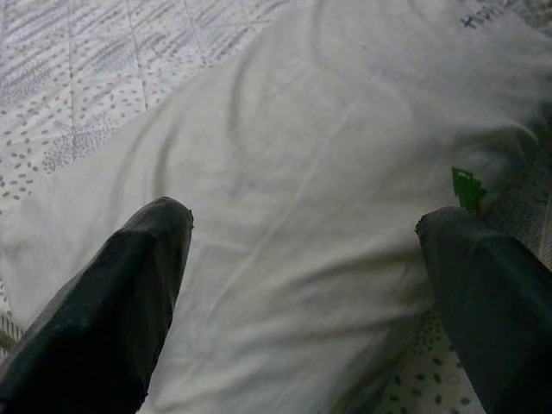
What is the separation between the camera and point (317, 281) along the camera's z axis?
0.233 meters

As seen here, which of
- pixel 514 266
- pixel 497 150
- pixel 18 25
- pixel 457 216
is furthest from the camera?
pixel 18 25

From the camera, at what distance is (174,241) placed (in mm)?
86

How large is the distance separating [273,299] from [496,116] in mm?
261

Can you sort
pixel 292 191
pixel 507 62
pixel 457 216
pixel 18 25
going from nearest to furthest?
pixel 457 216
pixel 292 191
pixel 507 62
pixel 18 25

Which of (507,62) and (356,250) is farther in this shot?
(507,62)

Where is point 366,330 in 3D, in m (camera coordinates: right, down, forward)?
(0.060, 0.085, 0.238)

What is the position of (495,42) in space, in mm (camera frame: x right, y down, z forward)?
(224, -168, 364)

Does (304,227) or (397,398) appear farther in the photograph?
(397,398)

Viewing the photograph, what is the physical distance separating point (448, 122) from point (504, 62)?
4.88 inches

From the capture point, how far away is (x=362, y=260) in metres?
0.241

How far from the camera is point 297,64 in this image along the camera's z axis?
32.1 centimetres

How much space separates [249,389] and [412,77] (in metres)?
0.282

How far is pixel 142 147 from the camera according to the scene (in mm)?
287

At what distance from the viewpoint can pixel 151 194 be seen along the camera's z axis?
25.9 centimetres

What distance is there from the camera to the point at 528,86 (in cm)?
35.1

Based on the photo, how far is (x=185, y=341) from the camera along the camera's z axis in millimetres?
224

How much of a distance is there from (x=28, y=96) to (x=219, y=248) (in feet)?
1.470

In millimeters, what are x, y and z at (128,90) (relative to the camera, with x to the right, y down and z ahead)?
(-219, -167, 513)

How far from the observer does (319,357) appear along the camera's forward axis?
0.223m

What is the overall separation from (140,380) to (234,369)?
16.2 cm

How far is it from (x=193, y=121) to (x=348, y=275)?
175 millimetres

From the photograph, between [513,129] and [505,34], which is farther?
[505,34]
